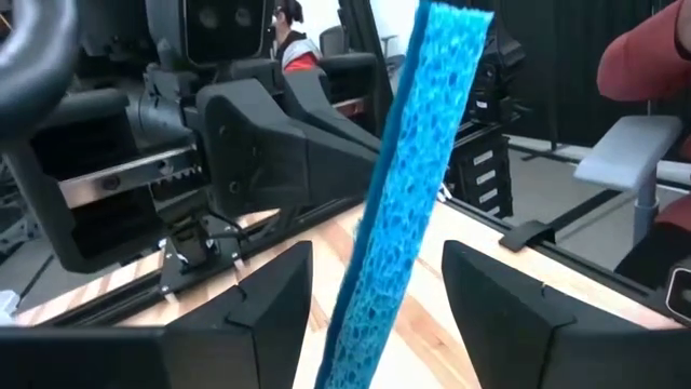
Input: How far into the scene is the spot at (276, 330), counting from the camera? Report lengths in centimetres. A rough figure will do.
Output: 7cm
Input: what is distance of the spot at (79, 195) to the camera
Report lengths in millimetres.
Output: 131mm
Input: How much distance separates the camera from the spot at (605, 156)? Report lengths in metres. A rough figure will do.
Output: 0.63m
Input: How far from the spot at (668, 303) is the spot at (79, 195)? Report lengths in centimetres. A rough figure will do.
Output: 39cm
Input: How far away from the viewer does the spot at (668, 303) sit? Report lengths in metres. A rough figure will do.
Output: 0.27m
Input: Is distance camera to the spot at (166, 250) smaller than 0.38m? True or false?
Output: false
